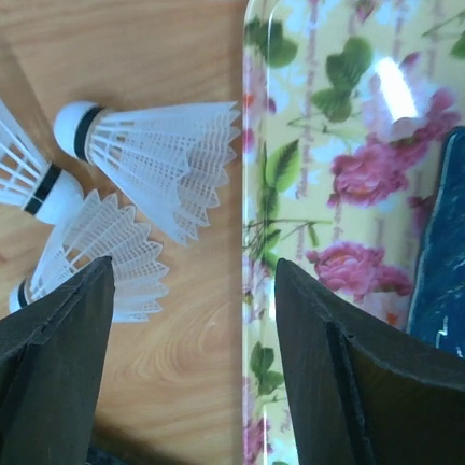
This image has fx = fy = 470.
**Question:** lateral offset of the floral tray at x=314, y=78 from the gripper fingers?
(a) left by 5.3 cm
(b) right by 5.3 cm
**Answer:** b

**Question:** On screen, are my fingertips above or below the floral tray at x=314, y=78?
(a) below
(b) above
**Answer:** a

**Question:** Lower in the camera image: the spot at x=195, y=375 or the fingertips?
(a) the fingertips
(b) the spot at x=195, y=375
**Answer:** b

